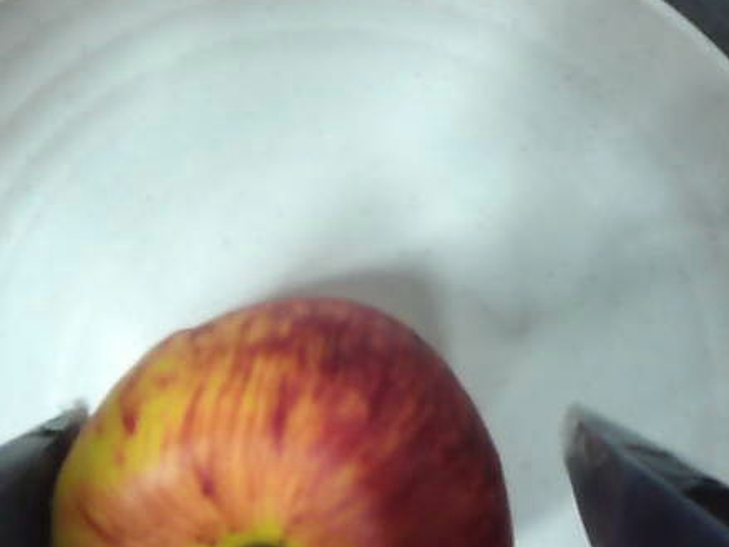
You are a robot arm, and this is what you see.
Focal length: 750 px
### Checking: how far is the plate at (284, 87) from my camera right now? A rough figure will do. Write "none" for anything that's not in the picture.
Approx. 0.15 m.

### Can you measure the spot at (699, 132) to the apple at (284, 486)? A rough figure will do. Write "none" for anything that's not in the picture.
Approx. 0.10 m.

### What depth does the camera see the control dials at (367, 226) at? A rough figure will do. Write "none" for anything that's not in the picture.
none

